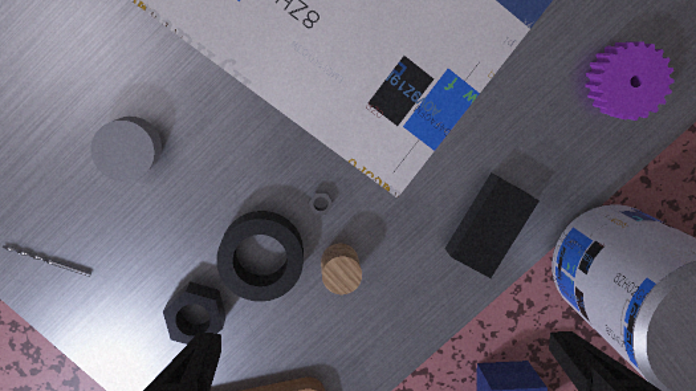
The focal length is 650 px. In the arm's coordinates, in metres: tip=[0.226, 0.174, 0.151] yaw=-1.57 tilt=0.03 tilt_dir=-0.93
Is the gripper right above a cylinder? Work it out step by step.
Cylinder: pixel (341, 269)
Where the gripper would land: (337, 169)
Offset right in the picture: about 0.001 m
Offset up in the picture: about -0.054 m
Picture right, in the arm's axes = (cos(yaw), sin(yaw)) = (cos(-1.57), sin(-1.57)) = (0.001, -1.000)
Picture up, in the arm's axes = (-sin(yaw), cos(yaw)) = (1.000, 0.001)
Move = offset right * picture right + offset up * picture up = 0.001 * (0.001, -1.000) + (-0.054) * (1.000, 0.001) = (-0.054, -0.001) m
Target = tip + move = (0.226, 0.174) + (-0.054, -0.001) = (0.172, 0.173) m
Distance to move = sqrt((-0.054)^2 + (-0.001)^2) = 0.054 m
Lined up (within 0.02 m)? 0.054 >= 0.02, so no
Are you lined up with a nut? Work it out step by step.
Nut: pixel (320, 210)
Where the gripper would land: (337, 169)
Offset right in the picture: about -0.011 m
Offset up in the picture: about -0.024 m
Picture right, in the arm's axes = (cos(yaw), sin(yaw)) = (cos(-1.57), sin(-1.57)) = (0.001, -1.000)
Picture up, in the arm's axes = (-sin(yaw), cos(yaw)) = (1.000, 0.001)
Move = offset right * picture right + offset up * picture up = -0.011 * (0.001, -1.000) + (-0.024) * (1.000, 0.001) = (-0.024, 0.011) m
Target = tip + move = (0.226, 0.174) + (-0.024, 0.011) = (0.202, 0.185) m
Distance to move = sqrt((-0.024)^2 + 0.011^2) = 0.026 m
Lined up (within 0.02 m)? 0.026 >= 0.02, so no
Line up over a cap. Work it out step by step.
Cap: pixel (126, 149)
Where the gripper would land: (337, 169)
Offset right in the picture: about -0.119 m
Offset up in the picture: about 0.016 m
Picture right, in the arm's axes = (cos(yaw), sin(yaw)) = (cos(-1.57), sin(-1.57)) = (0.001, -1.000)
Picture up, in the arm's axes = (-sin(yaw), cos(yaw)) = (1.000, 0.001)
Move = offset right * picture right + offset up * picture up = -0.119 * (0.001, -1.000) + 0.016 * (1.000, 0.001) = (0.016, 0.119) m
Target = tip + move = (0.226, 0.174) + (0.016, 0.119) = (0.242, 0.293) m
Distance to move = sqrt(0.016^2 + 0.119^2) = 0.120 m
Lined up before moving (within 0.02 m)? 0.120 >= 0.02, so no
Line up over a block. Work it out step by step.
Block: pixel (491, 225)
Where the gripper would land: (337, 169)
Offset right in the picture: about 0.091 m
Offset up in the picture: about -0.031 m
Picture right, in the arm's axes = (cos(yaw), sin(yaw)) = (cos(-1.57), sin(-1.57)) = (0.001, -1.000)
Picture up, in the arm's axes = (-sin(yaw), cos(yaw)) = (1.000, 0.001)
Move = offset right * picture right + offset up * picture up = 0.091 * (0.001, -1.000) + (-0.031) * (1.000, 0.001) = (-0.031, -0.091) m
Target = tip + move = (0.226, 0.174) + (-0.031, -0.091) = (0.195, 0.083) m
Distance to move = sqrt((-0.031)^2 + (-0.091)^2) = 0.096 m
Lined up before moving (within 0.02 m)? 0.096 >= 0.02, so no
